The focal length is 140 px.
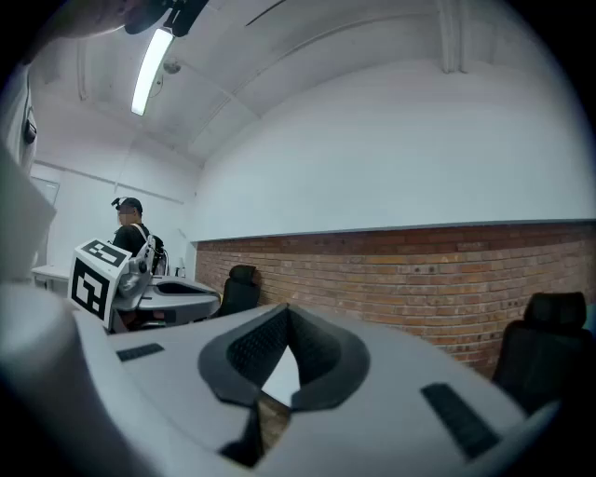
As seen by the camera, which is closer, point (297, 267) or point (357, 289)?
point (357, 289)

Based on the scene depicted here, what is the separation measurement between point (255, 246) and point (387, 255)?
3.567ft

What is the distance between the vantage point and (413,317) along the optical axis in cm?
58.2

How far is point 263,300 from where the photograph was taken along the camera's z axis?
45.72 inches

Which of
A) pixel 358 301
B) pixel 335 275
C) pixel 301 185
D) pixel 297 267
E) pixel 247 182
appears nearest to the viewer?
pixel 358 301

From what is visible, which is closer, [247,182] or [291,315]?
[291,315]

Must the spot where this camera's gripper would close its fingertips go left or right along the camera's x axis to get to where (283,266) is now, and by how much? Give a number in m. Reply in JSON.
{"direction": "left", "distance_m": 0.090}

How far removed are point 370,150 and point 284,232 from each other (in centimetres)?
77.3

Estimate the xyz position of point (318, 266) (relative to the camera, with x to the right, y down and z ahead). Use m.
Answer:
(0.154, 0.204, 0.952)

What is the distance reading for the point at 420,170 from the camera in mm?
560

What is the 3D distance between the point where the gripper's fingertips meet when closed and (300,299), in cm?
95.9

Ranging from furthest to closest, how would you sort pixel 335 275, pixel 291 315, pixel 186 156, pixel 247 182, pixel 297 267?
1. pixel 186 156
2. pixel 247 182
3. pixel 297 267
4. pixel 335 275
5. pixel 291 315

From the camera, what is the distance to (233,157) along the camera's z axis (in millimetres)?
1616

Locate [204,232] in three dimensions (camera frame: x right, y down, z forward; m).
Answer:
(-1.218, -0.067, 1.688)

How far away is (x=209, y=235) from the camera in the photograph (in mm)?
1583

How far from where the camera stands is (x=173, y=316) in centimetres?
12.2

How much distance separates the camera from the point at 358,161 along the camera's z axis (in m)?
0.757

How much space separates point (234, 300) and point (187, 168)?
8.240 feet

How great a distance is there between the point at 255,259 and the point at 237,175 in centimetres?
97.2

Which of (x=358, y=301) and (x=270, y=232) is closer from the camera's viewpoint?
(x=358, y=301)

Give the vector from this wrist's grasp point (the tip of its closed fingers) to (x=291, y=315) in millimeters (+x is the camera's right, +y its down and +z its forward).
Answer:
(4, 6, -9)

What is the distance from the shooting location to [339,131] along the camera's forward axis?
856mm

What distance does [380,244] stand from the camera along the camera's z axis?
0.758m

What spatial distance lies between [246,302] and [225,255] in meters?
0.737

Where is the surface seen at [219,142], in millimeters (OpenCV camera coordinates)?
(-1244, -1556, 1870)

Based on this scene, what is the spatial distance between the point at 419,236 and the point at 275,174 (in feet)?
3.665

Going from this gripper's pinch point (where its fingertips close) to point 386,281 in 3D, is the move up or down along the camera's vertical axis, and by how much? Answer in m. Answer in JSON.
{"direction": "down", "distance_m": 0.202}
